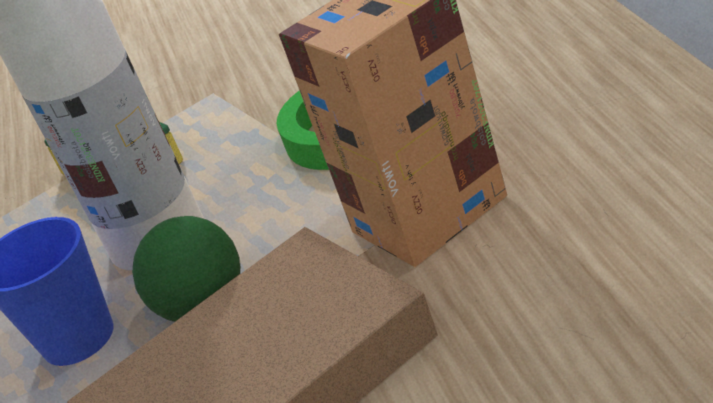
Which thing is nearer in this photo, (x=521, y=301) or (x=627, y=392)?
(x=627, y=392)

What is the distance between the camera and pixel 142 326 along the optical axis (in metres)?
0.760

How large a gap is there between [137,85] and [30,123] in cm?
34.1

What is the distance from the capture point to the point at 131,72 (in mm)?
760

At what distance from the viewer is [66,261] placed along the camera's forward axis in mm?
706

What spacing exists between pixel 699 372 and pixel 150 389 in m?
0.308

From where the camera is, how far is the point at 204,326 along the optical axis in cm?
68.1

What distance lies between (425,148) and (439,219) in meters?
0.054

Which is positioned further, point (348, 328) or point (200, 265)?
point (200, 265)

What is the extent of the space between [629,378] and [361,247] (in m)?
0.224

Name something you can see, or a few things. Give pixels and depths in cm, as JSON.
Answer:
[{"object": "ball", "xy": [182, 264], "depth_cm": 70.1}]

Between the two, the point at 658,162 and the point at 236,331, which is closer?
the point at 236,331

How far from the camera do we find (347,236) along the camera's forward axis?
2.542 feet

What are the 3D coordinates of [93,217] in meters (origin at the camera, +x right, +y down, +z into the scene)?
(-0.188, 0.011, 0.795)

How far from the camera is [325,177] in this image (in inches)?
33.15

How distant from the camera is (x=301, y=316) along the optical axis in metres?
0.662

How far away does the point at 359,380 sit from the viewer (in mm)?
638

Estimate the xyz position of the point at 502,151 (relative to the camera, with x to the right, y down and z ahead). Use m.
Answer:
(0.105, -0.036, 0.803)
